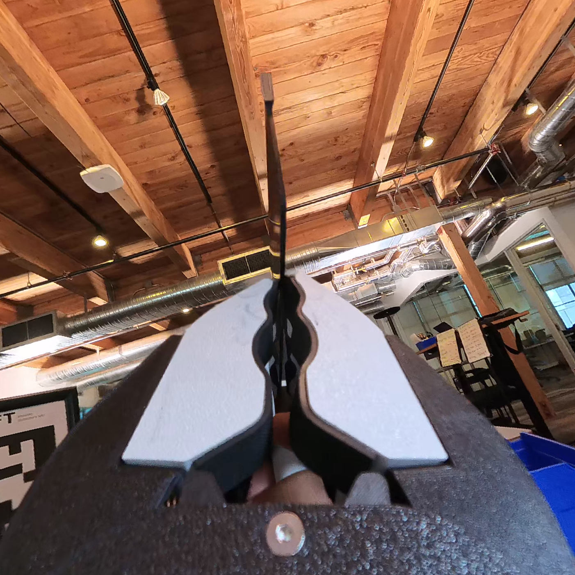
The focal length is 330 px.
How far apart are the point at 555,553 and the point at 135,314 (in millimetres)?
4456

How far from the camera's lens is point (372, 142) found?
3.51 metres

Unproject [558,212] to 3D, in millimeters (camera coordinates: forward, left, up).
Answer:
(4534, -3657, 1003)

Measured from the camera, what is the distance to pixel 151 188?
3401 mm

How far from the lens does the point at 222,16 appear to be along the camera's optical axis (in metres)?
1.91

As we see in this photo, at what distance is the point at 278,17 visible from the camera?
92.95 inches

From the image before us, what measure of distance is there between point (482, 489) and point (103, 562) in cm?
6.2

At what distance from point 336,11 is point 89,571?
3.15 m

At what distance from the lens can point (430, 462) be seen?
0.06m

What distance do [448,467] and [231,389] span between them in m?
0.05

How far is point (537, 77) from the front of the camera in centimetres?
356.4

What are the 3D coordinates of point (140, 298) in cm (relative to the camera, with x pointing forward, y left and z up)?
(400.6, 179.1, -14.7)

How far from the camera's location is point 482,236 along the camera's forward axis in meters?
4.91

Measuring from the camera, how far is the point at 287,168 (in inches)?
148.46

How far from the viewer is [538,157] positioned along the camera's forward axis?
3.71 meters

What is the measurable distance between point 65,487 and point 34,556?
1.0 cm

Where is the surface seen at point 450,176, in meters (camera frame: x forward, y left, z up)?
(4.350, -2.096, 1.415)
